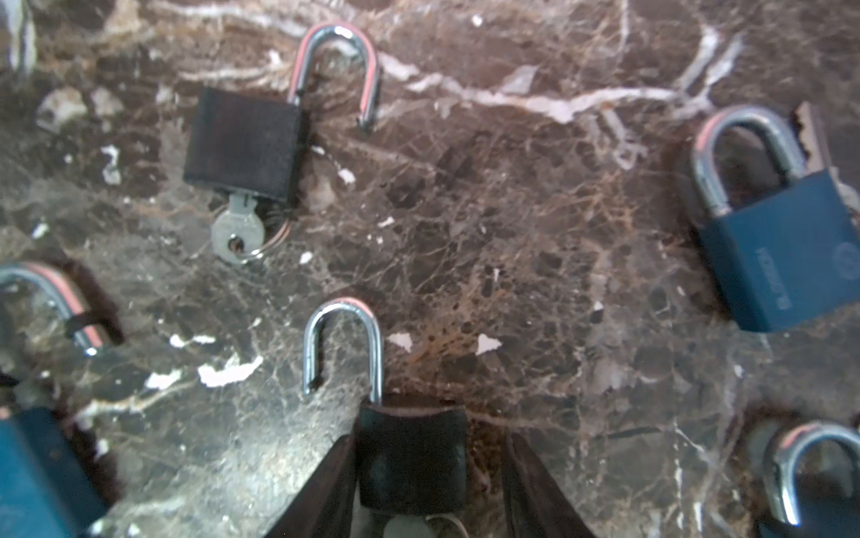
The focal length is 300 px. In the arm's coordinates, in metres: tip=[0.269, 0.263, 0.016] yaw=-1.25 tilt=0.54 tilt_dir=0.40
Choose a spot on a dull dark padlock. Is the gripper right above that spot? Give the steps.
Dull dark padlock: pixel (246, 146)
Spot straight below the gripper: (423, 451)
Error right in the image ≈ -0.052 m
Error up in the image ≈ 0.088 m
Image right, in the arm's axes = (cos(yaw), sin(yaw)) = (cos(-1.25), sin(-1.25)) = (0.315, -0.949)
Image up, in the arm's axes = (-sin(yaw), cos(yaw)) = (0.949, 0.315)
Move = error right * image right + error up * image up = -0.052 * (0.315, -0.949) + 0.088 * (0.949, 0.315) = (0.067, 0.077) m
Target = tip + move = (0.269, 0.263) + (0.067, 0.077) = (0.336, 0.340) m
Length of the move = sqrt(0.067^2 + 0.077^2) = 0.102 m
Lined up (within 0.02 m)? 0.102 >= 0.02, so no
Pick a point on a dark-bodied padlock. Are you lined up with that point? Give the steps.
Dark-bodied padlock: pixel (780, 247)
Spot straight below the gripper: (423, 451)
Error right in the image ≈ 0.102 m
Error up in the image ≈ 0.058 m
Image right, in the arm's axes = (cos(yaw), sin(yaw)) = (cos(-1.25), sin(-1.25)) = (0.315, -0.949)
Image up, in the arm's axes = (-sin(yaw), cos(yaw)) = (0.949, 0.315)
Move = error right * image right + error up * image up = 0.102 * (0.315, -0.949) + 0.058 * (0.949, 0.315) = (0.087, -0.079) m
Target = tip + move = (0.269, 0.263) + (0.087, -0.079) = (0.356, 0.184) m
Length of the move = sqrt(0.087^2 + (-0.079)^2) = 0.118 m
Lined up (within 0.02 m)? 0.118 >= 0.02, so no
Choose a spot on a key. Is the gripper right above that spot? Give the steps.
Key: pixel (237, 227)
Spot straight below the gripper: (423, 451)
Error right in the image ≈ -0.058 m
Error up in the image ≈ 0.067 m
Image right, in the arm's axes = (cos(yaw), sin(yaw)) = (cos(-1.25), sin(-1.25)) = (0.315, -0.949)
Image up, in the arm's axes = (-sin(yaw), cos(yaw)) = (0.949, 0.315)
Move = error right * image right + error up * image up = -0.058 * (0.315, -0.949) + 0.067 * (0.949, 0.315) = (0.045, 0.076) m
Target = tip + move = (0.269, 0.263) + (0.045, 0.076) = (0.314, 0.339) m
Length of the move = sqrt(0.045^2 + 0.076^2) = 0.088 m
Lined up (within 0.02 m)? 0.088 >= 0.02, so no
